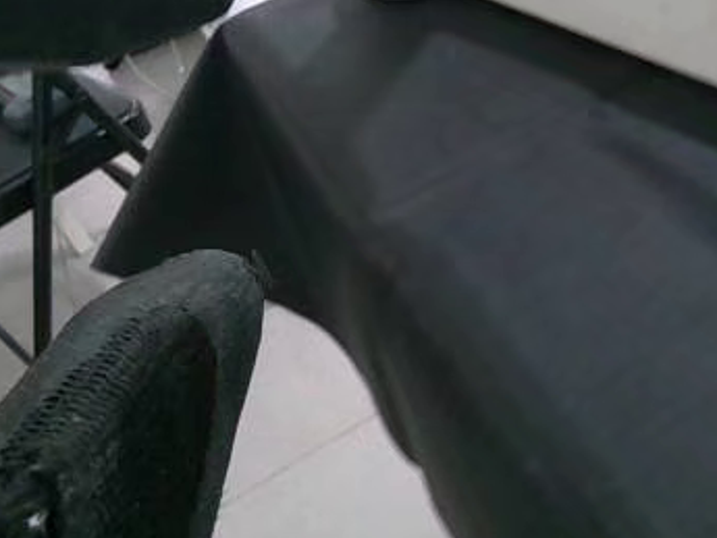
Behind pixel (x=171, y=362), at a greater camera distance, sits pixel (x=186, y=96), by 10.5 inches.
